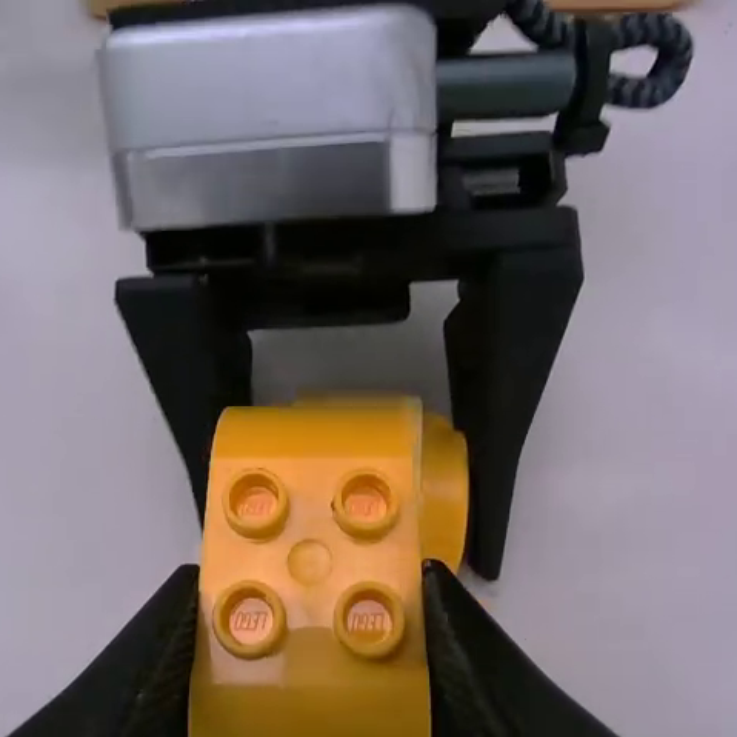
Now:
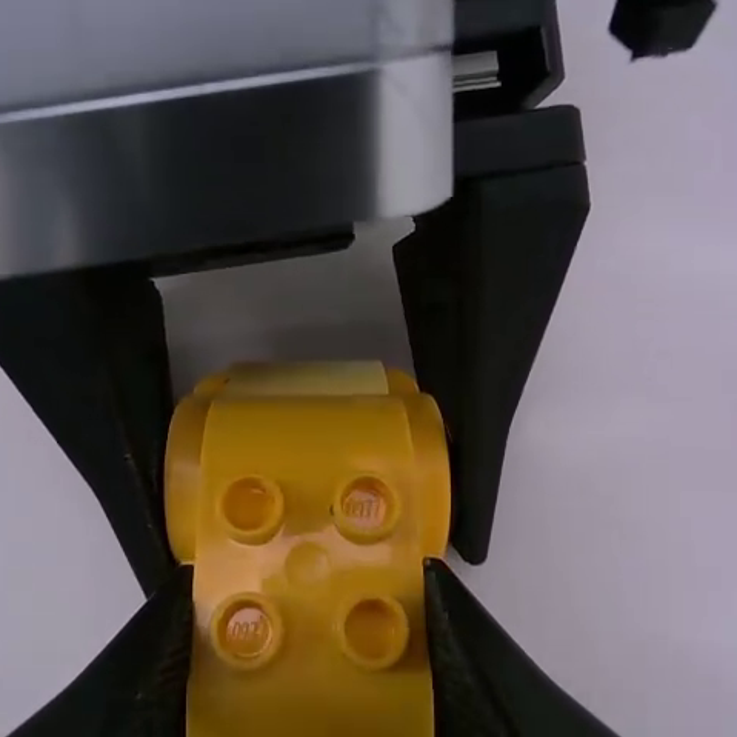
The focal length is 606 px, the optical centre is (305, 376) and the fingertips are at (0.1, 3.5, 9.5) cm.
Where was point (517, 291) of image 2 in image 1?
[521, 339]
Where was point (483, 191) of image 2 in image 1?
[499, 261]
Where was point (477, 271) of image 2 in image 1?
[494, 322]
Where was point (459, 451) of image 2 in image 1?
[477, 477]
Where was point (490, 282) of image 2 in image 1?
[502, 330]
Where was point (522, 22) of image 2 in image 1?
[534, 149]
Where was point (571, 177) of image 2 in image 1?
[568, 256]
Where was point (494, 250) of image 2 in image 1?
[506, 305]
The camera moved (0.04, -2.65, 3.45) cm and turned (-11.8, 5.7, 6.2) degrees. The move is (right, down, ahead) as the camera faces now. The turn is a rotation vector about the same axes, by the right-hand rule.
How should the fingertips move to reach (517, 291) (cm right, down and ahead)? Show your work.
Same point in image 1: (521, 339)
Lens distortion: small
Without the rotation = (521, 339) rotated by (11.8, -5.7, -6.2) degrees = (450, 193)
Parallax in y = 193 − 291 = -98 px
Pixels from centre = 193 − 376 = -183 px
Depth = (focal length × move down − pixels from centre × move ahead) / parallax = (606 × (-2.65) − (-183) × 3.45) / (-98) = (-1605.9 − (-631.35)) / (-98) = -974.55 / (-98) = 9.9 cm
Right of the camera = (x − centre x) × depth / focal length = (517 − 305) × 9.9 / 606 = 3.5 cm
Down from the camera = (y − centre y) × depth / focal length = (291 − 376) × 9.9 / 606 = -1.4 cm
Offset = (right, down, depth) − fingertips = (3.5, -1.4, 9.9) − (0.1, 3.5, 9.5) = (3.4, -4.9, 0.4) cm
Would closing now pinch that exact spot? no
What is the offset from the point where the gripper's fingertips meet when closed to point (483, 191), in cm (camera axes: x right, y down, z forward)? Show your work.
Same point in image 1: (499, 261)
Lens distortion: small
Without the rotation = (499, 261) rotated by (11.8, -5.7, -6.2) degrees = (424, 111)
Parallax in y = 111 − 191 = -80 px
Pixels from centre = 111 − 376 = -265 px
Depth = (focal length × move down − pixels from centre × move ahead) / parallax = (606 × (-2.65) − (-265) × 3.45) / (-80) = (-1605.9 − (-914.25)) / (-80) = -691.65 / (-80) = 8.6 cm
Right of the camera = (x − centre x) × depth / focal length = (483 − 305) × 8.6 / 606 = 2.5 cm
Down from the camera = (y − centre y) × depth / focal length = (191 − 376) × 8.6 / 606 = -2.6 cm
Offset = (right, down, depth) − fingertips = (2.5, -2.6, 8.6) − (0.1, 3.5, 9.5) = (2.4, -6.1, -0.9) cm
Would closing now pinch that exact spot? no
